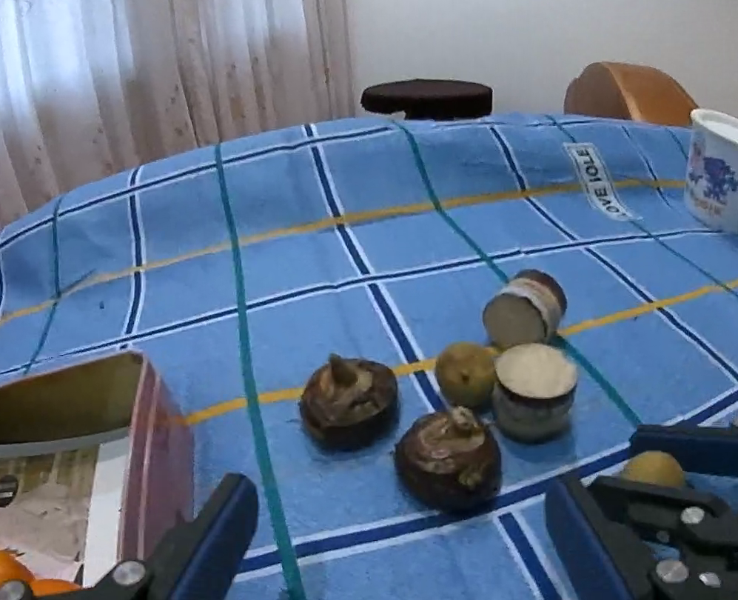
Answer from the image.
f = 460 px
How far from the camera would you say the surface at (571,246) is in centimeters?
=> Approx. 29.4 cm
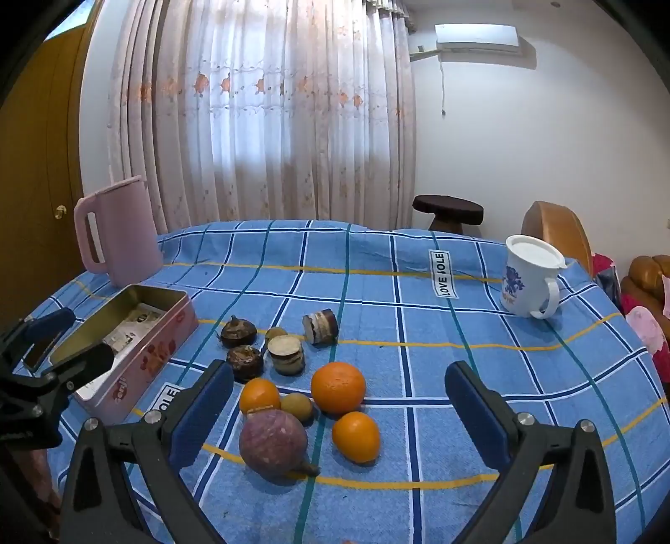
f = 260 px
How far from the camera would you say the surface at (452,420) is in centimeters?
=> Approx. 18.2 cm
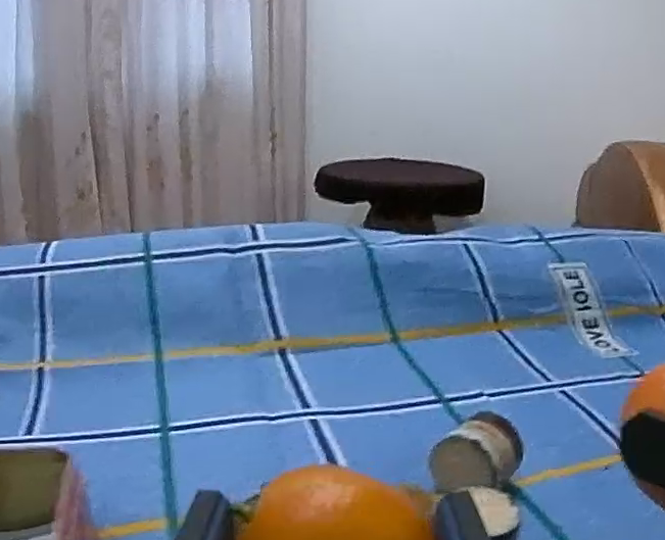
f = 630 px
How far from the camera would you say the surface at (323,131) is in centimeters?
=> Approx. 263.0 cm
